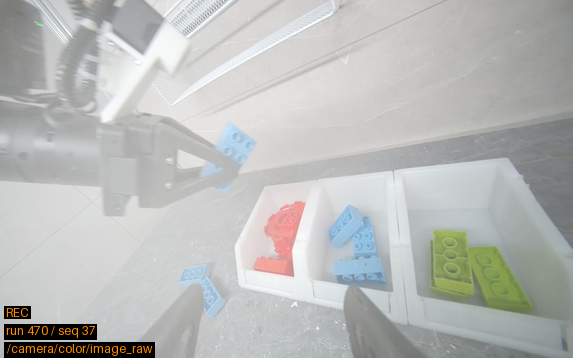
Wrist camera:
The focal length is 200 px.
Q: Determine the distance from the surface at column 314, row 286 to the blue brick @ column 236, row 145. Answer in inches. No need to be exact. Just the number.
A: 8
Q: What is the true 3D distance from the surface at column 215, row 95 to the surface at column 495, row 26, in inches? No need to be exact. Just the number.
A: 24
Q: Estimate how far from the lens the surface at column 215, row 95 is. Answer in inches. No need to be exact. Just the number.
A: 23
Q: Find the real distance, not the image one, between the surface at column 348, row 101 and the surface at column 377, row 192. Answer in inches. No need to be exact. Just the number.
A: 10
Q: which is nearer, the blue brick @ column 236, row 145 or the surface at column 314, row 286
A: blue brick @ column 236, row 145
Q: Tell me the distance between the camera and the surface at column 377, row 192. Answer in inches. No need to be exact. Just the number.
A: 13
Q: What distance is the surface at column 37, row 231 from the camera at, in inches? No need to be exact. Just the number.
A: 22
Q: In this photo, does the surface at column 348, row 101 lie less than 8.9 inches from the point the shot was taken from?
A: Nope
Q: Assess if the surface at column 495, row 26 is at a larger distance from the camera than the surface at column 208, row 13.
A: Nope
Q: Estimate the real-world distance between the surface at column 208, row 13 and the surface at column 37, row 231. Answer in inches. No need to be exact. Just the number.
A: 28
